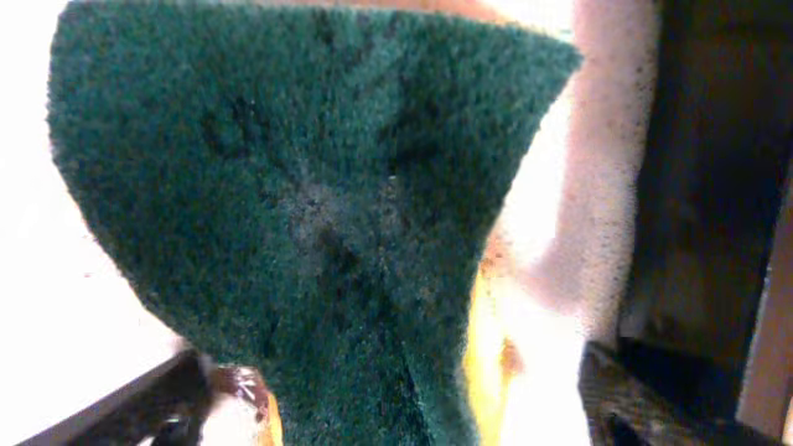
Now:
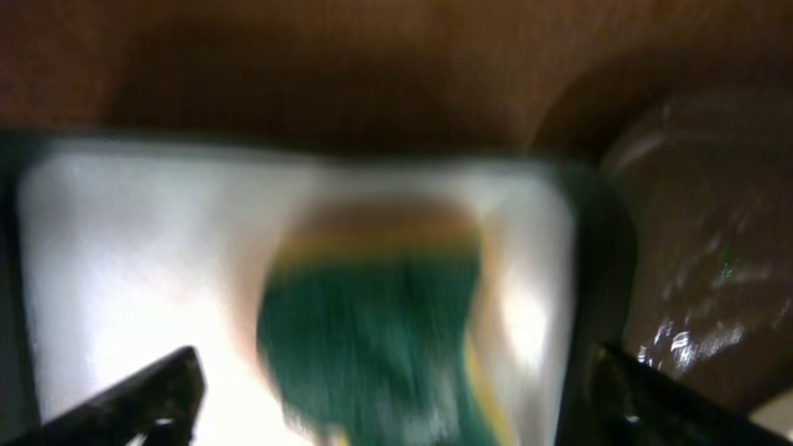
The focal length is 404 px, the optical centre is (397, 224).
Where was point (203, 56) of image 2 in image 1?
out of view
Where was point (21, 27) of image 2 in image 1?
out of view
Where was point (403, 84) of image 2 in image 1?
out of view
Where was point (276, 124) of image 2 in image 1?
out of view
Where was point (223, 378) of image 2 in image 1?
[29, 210]
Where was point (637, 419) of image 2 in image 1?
on the gripper
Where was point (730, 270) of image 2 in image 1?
out of view
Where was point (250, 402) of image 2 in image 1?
[96, 250]
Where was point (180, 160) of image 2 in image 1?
out of view
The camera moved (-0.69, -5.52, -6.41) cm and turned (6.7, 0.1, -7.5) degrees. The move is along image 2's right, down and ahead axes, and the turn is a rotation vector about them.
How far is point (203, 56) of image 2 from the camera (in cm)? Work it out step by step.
Same point in image 1: out of view, so can't triangulate
Depth by eye ~ 13.2 cm
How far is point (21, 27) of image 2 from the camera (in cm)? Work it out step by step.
Same point in image 1: out of view, so can't triangulate
Depth by eye ~ 12.7 cm
